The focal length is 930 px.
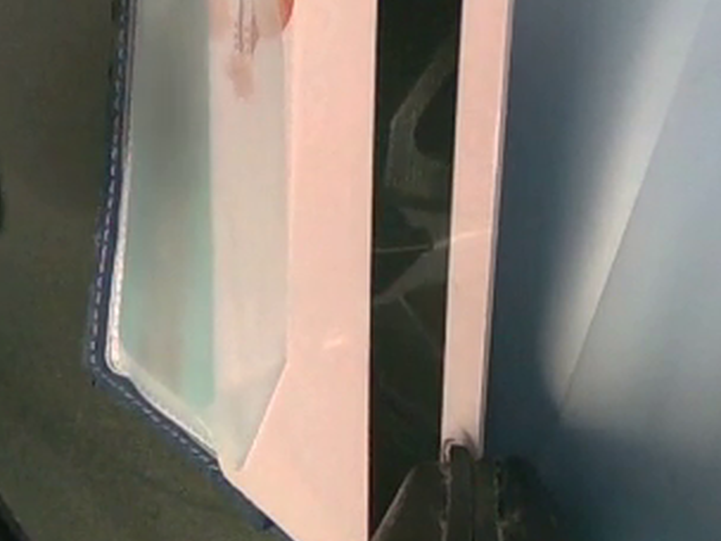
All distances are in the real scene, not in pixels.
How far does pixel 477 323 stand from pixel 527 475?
0.052ft

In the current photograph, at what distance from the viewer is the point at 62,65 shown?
0.184m

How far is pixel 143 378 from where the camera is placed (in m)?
0.153

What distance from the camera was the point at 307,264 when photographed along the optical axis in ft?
0.370

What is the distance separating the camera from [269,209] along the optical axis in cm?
11.8

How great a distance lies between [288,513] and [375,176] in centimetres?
4.9

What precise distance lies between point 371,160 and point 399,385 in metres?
0.025

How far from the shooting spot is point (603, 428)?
0.301 feet

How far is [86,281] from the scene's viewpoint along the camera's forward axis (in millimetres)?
182

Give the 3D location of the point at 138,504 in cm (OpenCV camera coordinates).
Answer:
(-3.9, 4.1, 17.4)

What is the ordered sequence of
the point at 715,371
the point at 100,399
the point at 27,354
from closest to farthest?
the point at 715,371 < the point at 100,399 < the point at 27,354

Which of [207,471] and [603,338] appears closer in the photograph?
[603,338]

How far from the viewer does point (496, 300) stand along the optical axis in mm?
100

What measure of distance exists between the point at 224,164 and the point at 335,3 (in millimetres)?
33

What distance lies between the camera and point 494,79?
88 millimetres

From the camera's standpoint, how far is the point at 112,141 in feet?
0.544

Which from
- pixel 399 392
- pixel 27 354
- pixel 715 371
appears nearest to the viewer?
pixel 715 371

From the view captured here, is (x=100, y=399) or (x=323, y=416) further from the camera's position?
(x=100, y=399)

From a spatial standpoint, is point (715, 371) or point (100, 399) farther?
point (100, 399)

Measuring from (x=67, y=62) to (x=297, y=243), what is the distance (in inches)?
3.63

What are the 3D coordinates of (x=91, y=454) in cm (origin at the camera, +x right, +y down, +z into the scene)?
(-5.1, 3.5, 18.6)

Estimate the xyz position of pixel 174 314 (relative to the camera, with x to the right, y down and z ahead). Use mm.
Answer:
(-27, 6, 142)
